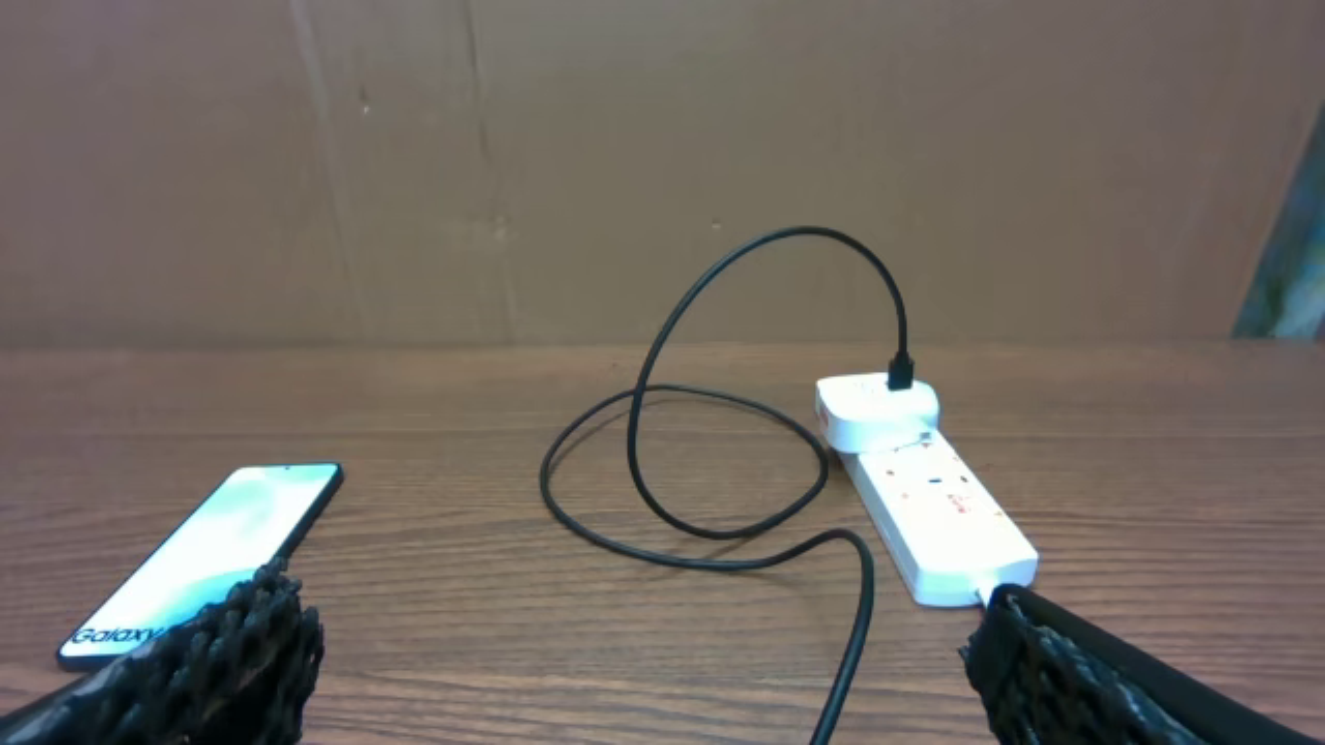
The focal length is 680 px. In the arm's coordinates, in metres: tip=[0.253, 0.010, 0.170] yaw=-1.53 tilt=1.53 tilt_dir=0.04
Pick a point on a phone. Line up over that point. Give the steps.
Phone: pixel (251, 520)
Going straight down, the gripper lands: below the image
Offset right in the image ≈ -0.251 m
Offset up in the image ≈ 0.247 m
Image right, in the arm's axes = (cos(yaw), sin(yaw)) = (cos(-1.53), sin(-1.53)) = (0.041, -0.999)
Image up, in the arm's axes = (-sin(yaw), cos(yaw)) = (0.999, 0.041)
Move = offset right · image right + offset up · image up = -0.251 · (0.041, -0.999) + 0.247 · (0.999, 0.041) = (0.236, 0.261) m
Target = tip + move = (0.253, 0.010) + (0.236, 0.261) = (0.489, 0.271) m
Distance to move = √(0.236² + 0.261²) = 0.352 m
Lined up before moving (within 0.02 m)? 0.352 ≥ 0.02, so no
